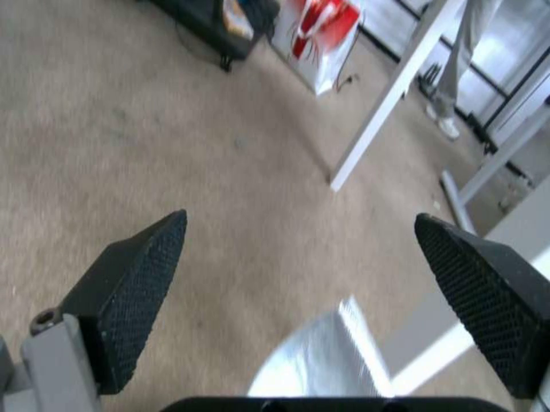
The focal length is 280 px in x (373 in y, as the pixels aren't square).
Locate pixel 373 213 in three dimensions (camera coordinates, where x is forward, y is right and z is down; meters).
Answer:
(0.883, 0.312, 0.018)

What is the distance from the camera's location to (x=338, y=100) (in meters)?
1.290

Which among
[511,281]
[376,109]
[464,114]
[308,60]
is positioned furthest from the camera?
[464,114]

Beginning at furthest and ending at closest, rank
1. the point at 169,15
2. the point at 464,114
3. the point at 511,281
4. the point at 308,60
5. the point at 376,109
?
the point at 464,114 > the point at 308,60 > the point at 169,15 > the point at 376,109 > the point at 511,281

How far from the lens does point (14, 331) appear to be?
0.319 meters

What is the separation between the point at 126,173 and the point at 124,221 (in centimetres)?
8.9

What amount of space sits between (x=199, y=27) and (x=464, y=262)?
0.937m

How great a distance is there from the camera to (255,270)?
1.755 ft

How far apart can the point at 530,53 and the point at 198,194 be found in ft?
10.192

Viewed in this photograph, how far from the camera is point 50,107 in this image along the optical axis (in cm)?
51.6

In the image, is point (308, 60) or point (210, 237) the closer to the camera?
point (210, 237)

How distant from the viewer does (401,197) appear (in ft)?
3.451

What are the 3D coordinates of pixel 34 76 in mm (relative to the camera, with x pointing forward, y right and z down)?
(537, -469, -190)

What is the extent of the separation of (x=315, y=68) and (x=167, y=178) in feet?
2.682

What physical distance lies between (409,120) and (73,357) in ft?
6.358

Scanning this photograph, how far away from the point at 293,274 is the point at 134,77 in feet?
1.727

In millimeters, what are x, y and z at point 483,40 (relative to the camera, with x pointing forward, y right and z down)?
(2405, 1821, -1086)

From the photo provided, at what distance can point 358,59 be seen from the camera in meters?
1.921

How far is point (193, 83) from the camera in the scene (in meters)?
0.790

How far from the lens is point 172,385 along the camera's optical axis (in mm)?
365

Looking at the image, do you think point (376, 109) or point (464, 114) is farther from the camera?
point (464, 114)

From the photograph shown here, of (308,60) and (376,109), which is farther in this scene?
(308,60)

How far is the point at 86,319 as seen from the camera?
0.205 ft
